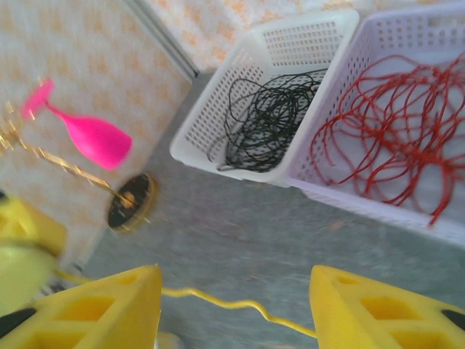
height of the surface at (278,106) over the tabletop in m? 0.017 m
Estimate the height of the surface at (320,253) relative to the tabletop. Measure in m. 0.000 m
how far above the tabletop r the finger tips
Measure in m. 0.321 m
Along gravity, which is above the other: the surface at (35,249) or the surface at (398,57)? The surface at (35,249)
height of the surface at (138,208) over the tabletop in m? 0.021 m
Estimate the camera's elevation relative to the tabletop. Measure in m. 0.405 m
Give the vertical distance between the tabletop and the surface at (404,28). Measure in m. 0.057 m
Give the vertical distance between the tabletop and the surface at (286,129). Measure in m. 0.020 m
